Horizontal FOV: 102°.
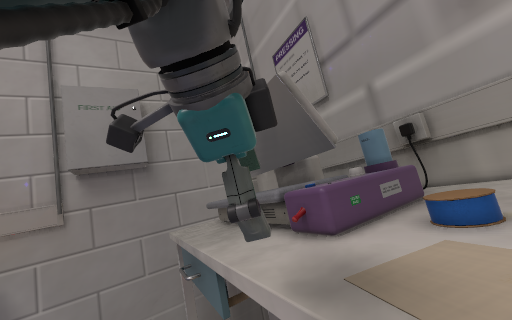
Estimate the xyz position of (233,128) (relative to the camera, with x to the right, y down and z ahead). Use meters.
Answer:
(-0.017, -0.024, 0.158)

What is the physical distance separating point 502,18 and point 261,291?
0.858 metres

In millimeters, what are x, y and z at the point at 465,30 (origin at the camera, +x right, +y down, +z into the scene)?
(593, -367, 593)

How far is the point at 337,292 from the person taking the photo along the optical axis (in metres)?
0.194

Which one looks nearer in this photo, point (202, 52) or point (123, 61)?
point (202, 52)

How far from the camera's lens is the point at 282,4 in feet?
4.010

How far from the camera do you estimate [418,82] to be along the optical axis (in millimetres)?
700

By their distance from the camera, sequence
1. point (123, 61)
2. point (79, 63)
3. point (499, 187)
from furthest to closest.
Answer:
point (123, 61)
point (79, 63)
point (499, 187)

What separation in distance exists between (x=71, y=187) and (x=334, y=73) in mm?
1488

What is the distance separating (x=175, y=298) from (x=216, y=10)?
1.523 m

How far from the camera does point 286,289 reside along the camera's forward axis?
21.9 cm

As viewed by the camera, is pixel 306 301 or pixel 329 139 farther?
pixel 329 139

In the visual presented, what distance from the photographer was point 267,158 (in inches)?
33.97

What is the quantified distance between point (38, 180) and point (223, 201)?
3.456 ft

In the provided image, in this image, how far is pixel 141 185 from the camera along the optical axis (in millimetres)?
1303

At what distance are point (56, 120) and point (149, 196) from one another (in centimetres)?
65.4

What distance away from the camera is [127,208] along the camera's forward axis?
1.241 metres

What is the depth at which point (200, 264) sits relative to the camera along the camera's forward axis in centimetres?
55.3

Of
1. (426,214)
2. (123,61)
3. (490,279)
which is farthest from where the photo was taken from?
(123,61)

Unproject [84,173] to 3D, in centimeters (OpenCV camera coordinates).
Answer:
(-95.8, 7.5, 117.0)

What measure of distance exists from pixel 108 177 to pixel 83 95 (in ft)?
1.536

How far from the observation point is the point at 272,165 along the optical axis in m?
0.875

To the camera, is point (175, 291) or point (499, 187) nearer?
point (499, 187)
